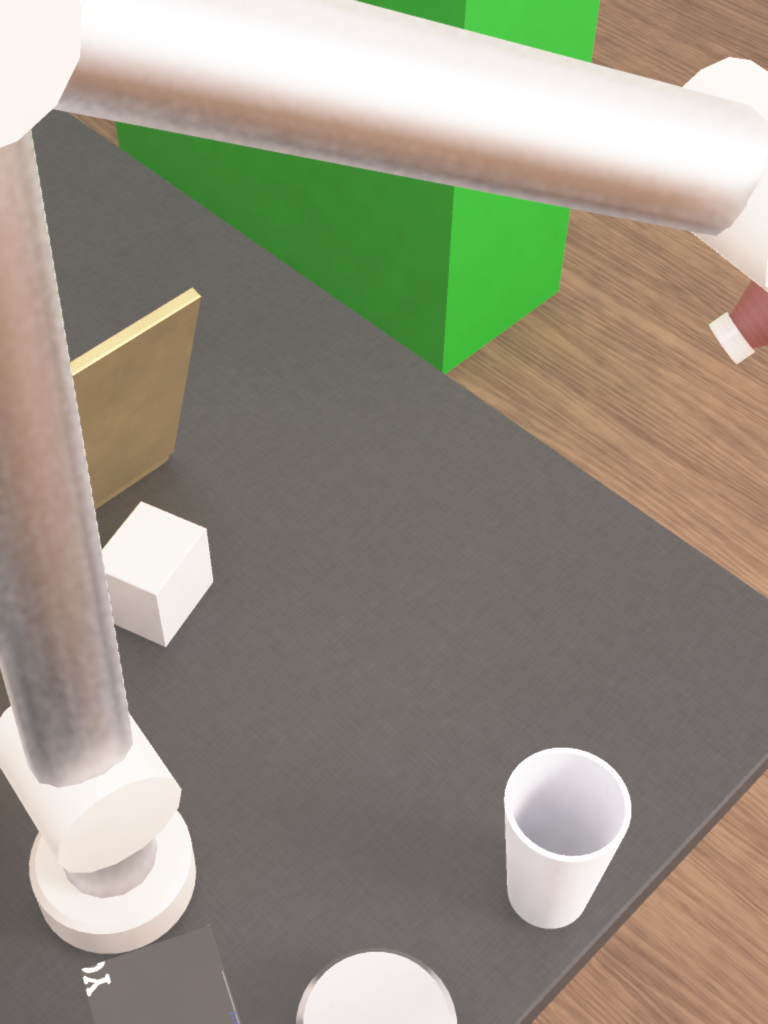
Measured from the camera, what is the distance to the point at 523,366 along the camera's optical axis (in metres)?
2.004

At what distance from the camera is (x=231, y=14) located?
436 mm

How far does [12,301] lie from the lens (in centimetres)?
47.4

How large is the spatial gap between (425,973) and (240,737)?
0.663ft

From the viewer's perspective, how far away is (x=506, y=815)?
0.757m

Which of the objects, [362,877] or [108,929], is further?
[362,877]

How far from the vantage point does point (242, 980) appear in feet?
2.639

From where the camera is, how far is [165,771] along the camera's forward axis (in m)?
0.722

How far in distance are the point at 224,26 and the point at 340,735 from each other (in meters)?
0.551

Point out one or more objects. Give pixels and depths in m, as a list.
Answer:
- box [156, 572]: 0.910 m

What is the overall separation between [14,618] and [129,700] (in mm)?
330

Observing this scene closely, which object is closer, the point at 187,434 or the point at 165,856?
the point at 165,856

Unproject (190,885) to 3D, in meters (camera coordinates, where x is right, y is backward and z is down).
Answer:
(-0.110, -0.823, 0.213)

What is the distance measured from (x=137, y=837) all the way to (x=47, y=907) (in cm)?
9.6

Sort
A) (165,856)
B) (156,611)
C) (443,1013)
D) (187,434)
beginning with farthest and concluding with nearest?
(187,434), (156,611), (165,856), (443,1013)

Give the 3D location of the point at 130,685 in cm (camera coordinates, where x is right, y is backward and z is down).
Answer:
(-16.3, -92.6, 11.1)

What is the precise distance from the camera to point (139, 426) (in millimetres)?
961

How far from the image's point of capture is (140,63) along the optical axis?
42.6 centimetres
